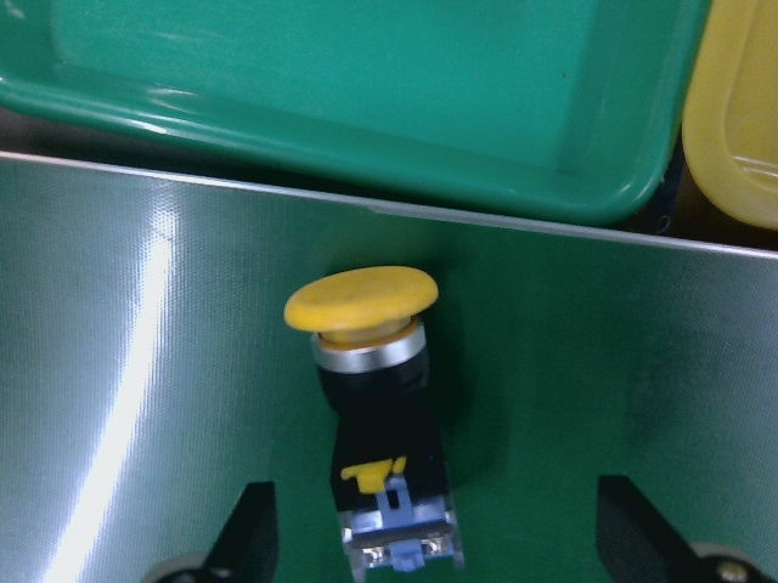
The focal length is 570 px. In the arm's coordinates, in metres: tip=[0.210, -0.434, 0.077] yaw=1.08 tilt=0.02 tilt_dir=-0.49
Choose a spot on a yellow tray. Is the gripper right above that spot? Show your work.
Yellow tray: at (731, 158)
Going straight down, the gripper lands at: (433, 494)
Offset right in the image ≈ 0.107 m
Offset up in the image ≈ 0.096 m
Image right, in the arm's axes = (cos(yaw), sin(yaw)) = (cos(1.08), sin(1.08)) = (0.471, 0.882)
Image up, in the arm's axes = (-sin(yaw), cos(yaw)) = (-0.882, 0.471)
Move = offset right × image right + offset up × image up = 0.107 × (0.471, 0.882) + 0.096 × (-0.882, 0.471) = (-0.034, 0.140) m
New position = tip + move = (0.210, -0.434) + (-0.034, 0.140) = (0.176, -0.294) m
Distance to move = √((-0.034)² + 0.140²) = 0.144 m
Lined up (within 0.02 m)? 0.144 ≥ 0.02, so no
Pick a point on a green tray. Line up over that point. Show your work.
Green tray: at (536, 109)
Going straight down, the gripper lands at: (433, 494)
Offset right in the image ≈ 0.047 m
Offset up in the image ≈ 0.118 m
Image right, in the arm's axes = (cos(yaw), sin(yaw)) = (cos(1.08), sin(1.08)) = (0.471, 0.882)
Image up, in the arm's axes = (-sin(yaw), cos(yaw)) = (-0.882, 0.471)
Move = offset right × image right + offset up × image up = 0.047 × (0.471, 0.882) + 0.118 × (-0.882, 0.471) = (-0.082, 0.097) m
New position = tip + move = (0.210, -0.434) + (-0.082, 0.097) = (0.128, -0.337) m
Distance to move = √((-0.082)² + 0.097²) = 0.127 m
Lined up before moving (within 0.02 m)? 0.127 ≥ 0.02, so no
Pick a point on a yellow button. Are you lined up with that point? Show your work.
Yellow button: at (366, 303)
Going straight down, the gripper lands at: (433, 494)
Offset right in the image ≈ -0.016 m
Offset up in the image ≈ 0.058 m
Image right, in the arm's axes = (cos(yaw), sin(yaw)) = (cos(1.08), sin(1.08)) = (0.471, 0.882)
Image up, in the arm's axes = (-sin(yaw), cos(yaw)) = (-0.882, 0.471)
Move = offset right × image right + offset up × image up = -0.016 × (0.471, 0.882) + 0.058 × (-0.882, 0.471) = (-0.059, 0.013) m
New position = tip + move = (0.210, -0.434) + (-0.059, 0.013) = (0.151, -0.421) m
Distance to move = √((-0.059)² + 0.013²) = 0.060 m
Lined up (within 0.02 m)? 0.060 ≥ 0.02, so no
